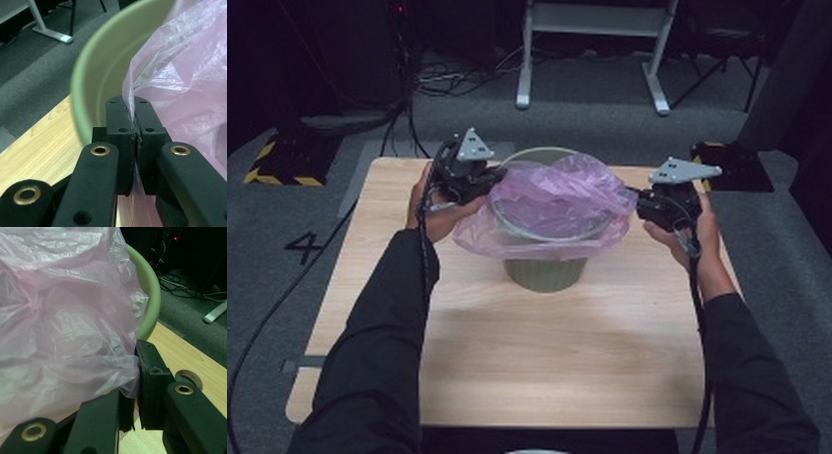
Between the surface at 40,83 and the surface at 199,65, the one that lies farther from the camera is the surface at 40,83.
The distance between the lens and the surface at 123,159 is 8.6 cm.
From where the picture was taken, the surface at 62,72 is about 156.7 cm away.
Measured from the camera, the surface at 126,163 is 8.6 cm away.
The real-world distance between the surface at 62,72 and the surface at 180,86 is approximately 151.1 cm.
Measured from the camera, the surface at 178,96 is 13.3 cm away.
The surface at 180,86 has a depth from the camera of 13.3 cm.
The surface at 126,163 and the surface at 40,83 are 154.7 cm apart.
